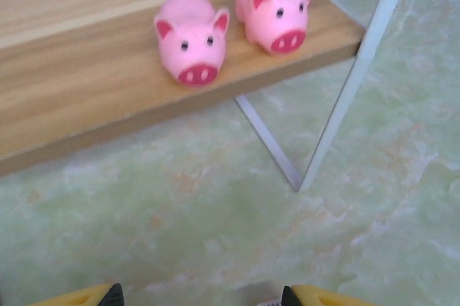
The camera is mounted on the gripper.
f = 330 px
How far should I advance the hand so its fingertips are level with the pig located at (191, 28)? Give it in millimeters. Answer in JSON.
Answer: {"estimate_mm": 86}
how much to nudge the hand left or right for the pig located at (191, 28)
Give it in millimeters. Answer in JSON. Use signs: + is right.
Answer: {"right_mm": -6}
